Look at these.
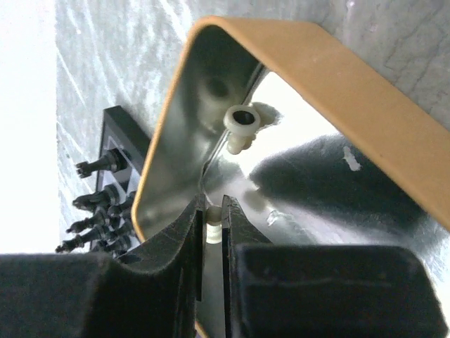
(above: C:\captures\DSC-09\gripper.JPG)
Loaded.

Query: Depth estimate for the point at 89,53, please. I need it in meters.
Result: 0.24 metres
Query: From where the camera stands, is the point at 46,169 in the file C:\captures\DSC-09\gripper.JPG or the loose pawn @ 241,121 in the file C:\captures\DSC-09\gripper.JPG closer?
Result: the loose pawn @ 241,121 in the file C:\captures\DSC-09\gripper.JPG
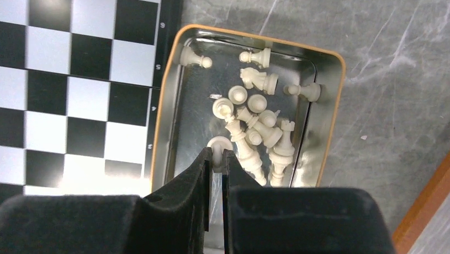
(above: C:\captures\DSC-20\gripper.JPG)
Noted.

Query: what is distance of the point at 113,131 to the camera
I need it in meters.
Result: 0.20 metres
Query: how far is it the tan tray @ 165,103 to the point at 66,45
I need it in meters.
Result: 0.09 metres
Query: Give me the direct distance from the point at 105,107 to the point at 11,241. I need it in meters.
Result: 0.18 metres
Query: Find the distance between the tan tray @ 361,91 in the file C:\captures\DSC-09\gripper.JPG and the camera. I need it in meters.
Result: 0.08 metres
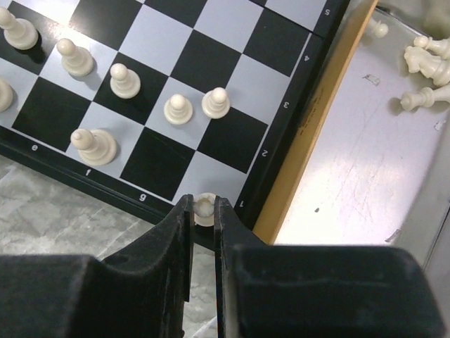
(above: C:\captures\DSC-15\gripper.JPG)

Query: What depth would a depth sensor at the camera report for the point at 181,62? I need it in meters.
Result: 0.17 metres
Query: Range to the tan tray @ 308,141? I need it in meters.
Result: 0.15 metres
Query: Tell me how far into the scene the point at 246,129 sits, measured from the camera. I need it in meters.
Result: 0.18 metres
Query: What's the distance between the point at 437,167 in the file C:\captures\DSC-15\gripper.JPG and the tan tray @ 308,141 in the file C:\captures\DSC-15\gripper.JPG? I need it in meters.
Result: 0.11 metres
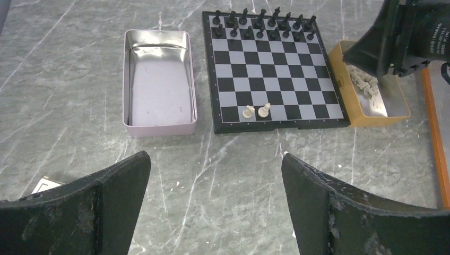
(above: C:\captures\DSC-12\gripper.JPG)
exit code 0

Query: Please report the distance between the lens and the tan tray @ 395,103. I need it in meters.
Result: 0.50 metres
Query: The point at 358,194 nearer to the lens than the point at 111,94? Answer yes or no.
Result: yes
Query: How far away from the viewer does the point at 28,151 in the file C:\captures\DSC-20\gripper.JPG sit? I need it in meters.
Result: 0.20 metres
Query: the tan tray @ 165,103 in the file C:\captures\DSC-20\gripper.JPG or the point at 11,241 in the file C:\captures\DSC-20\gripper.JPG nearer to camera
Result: the point at 11,241 in the file C:\captures\DSC-20\gripper.JPG
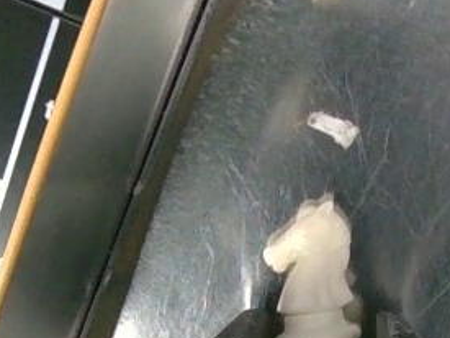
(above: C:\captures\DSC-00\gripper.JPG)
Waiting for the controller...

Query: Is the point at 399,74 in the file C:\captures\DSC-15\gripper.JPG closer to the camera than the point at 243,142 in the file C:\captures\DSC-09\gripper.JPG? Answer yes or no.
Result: no
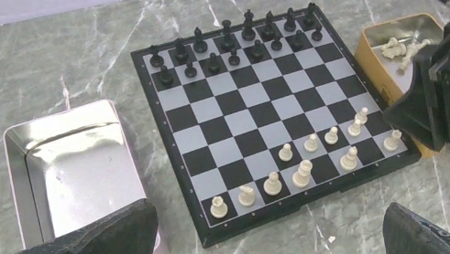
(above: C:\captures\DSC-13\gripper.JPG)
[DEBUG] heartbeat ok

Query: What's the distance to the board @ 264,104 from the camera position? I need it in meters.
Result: 0.50 metres
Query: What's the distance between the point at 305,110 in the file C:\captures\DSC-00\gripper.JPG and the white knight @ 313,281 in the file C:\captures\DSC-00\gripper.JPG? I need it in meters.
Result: 0.03 metres
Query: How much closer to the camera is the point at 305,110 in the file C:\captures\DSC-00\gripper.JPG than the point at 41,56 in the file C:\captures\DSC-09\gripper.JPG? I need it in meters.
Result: 0.14 metres
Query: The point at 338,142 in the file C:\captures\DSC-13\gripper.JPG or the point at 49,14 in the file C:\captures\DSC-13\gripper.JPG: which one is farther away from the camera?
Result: the point at 49,14 in the file C:\captures\DSC-13\gripper.JPG
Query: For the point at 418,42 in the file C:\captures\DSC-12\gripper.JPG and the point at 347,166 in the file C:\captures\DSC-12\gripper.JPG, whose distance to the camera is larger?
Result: the point at 347,166 in the file C:\captures\DSC-12\gripper.JPG
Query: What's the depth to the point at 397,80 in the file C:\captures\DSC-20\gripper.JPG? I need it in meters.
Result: 0.21 metres
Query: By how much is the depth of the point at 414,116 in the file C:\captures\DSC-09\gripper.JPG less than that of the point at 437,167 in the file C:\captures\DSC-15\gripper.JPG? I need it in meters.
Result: 0.12 metres
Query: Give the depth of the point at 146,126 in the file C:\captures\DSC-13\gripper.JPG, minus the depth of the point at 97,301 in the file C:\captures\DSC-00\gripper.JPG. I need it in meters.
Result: 0.35 metres
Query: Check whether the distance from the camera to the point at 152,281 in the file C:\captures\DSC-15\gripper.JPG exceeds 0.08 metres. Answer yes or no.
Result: no
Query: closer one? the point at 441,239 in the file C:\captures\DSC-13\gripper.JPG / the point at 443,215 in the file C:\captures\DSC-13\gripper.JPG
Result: the point at 441,239 in the file C:\captures\DSC-13\gripper.JPG
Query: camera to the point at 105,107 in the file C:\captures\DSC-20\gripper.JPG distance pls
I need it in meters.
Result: 0.19 metres
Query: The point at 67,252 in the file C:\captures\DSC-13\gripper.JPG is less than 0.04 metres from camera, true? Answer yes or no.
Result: no
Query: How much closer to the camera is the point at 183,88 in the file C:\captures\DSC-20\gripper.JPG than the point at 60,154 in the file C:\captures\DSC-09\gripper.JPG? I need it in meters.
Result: 0.17 metres
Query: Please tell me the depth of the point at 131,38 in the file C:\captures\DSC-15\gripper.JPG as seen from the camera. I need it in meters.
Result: 0.17 metres
